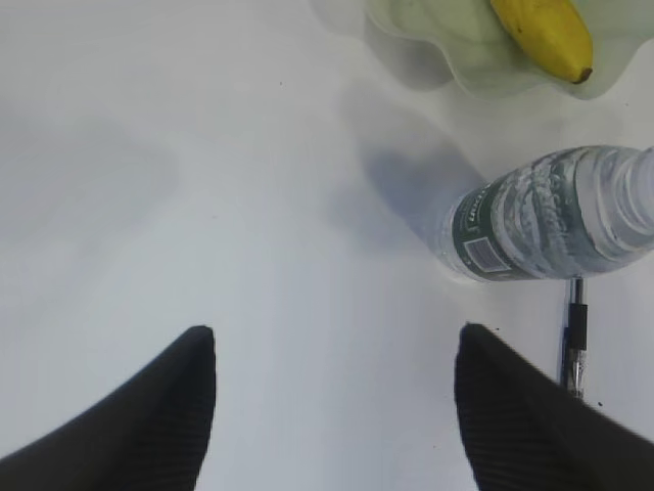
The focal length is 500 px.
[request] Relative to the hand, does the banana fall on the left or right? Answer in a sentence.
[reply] It's right for the banana.
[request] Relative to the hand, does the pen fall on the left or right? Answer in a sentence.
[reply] It's right for the pen.
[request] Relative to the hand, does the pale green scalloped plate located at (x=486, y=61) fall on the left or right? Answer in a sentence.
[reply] It's right for the pale green scalloped plate.
